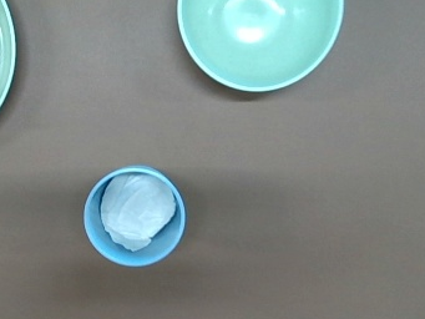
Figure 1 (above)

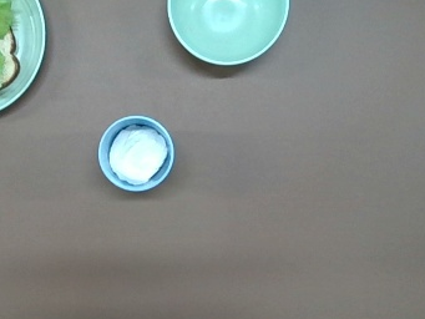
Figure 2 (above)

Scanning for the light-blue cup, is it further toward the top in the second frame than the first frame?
yes
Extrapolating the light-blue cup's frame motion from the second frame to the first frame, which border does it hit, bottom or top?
bottom
